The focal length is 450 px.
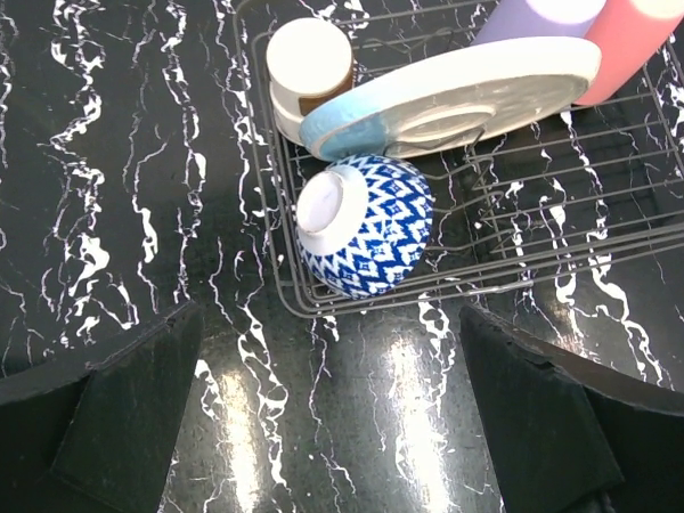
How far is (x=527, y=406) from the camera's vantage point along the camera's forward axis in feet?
0.325

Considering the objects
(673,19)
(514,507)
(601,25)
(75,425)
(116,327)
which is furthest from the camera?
(116,327)

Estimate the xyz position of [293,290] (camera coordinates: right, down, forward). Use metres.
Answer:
(-0.044, 0.031, 0.407)

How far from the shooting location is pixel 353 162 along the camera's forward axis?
1.057 feet

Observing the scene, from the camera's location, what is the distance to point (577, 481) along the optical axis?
3.11 inches

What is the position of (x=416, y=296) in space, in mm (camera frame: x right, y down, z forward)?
(68, 37, 409)

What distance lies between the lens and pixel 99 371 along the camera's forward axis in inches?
3.31

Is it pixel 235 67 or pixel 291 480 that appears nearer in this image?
pixel 291 480

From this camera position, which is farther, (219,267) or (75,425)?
(219,267)

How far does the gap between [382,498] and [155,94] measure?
43.5 cm

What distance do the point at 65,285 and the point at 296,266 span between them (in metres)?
0.212

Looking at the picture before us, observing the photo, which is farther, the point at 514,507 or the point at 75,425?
the point at 514,507

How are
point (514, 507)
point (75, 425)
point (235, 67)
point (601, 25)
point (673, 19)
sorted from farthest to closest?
point (235, 67) → point (601, 25) → point (673, 19) → point (514, 507) → point (75, 425)

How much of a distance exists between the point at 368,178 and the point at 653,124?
1.116 ft

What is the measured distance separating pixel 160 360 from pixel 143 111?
1.304ft

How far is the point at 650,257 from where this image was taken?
1.383ft

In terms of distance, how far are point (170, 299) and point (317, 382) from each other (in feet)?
0.501

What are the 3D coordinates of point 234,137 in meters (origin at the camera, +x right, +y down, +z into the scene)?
(-0.106, -0.117, 0.434)

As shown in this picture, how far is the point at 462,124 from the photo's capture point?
328 millimetres

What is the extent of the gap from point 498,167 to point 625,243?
0.140 meters

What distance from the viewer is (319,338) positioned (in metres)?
0.399

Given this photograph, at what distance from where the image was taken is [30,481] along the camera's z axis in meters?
0.066

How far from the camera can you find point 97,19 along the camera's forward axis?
45.6 centimetres
